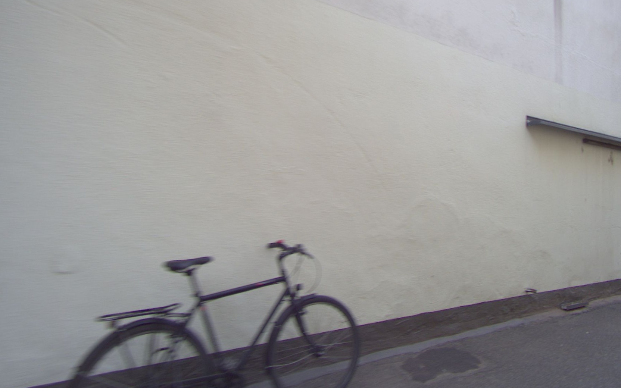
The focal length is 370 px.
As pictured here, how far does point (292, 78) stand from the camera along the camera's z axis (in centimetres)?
285

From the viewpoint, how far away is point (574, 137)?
16.6 feet

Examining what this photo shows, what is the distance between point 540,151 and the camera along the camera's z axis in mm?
4635

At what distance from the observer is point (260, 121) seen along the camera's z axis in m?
2.73

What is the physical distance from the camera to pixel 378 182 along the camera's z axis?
331 cm

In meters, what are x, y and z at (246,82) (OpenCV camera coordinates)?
(-0.47, -0.78, 2.66)

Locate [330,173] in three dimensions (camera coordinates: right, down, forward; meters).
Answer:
(0.17, -0.17, 3.07)

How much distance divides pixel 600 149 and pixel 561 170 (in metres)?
1.14

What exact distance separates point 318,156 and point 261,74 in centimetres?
76

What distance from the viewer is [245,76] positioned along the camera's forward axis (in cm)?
265

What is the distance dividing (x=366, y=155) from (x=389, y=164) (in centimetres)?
28

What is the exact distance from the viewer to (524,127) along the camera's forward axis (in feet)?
14.6

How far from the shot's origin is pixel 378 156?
3.28 meters

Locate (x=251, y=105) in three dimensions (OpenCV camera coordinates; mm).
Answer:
(-433, -624, 2678)

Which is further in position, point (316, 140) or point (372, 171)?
point (372, 171)

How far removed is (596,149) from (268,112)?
5.24 meters

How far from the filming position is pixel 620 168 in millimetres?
5751

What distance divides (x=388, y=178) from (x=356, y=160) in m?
0.39

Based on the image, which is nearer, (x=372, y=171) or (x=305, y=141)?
(x=305, y=141)

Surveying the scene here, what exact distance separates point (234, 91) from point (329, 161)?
942 millimetres
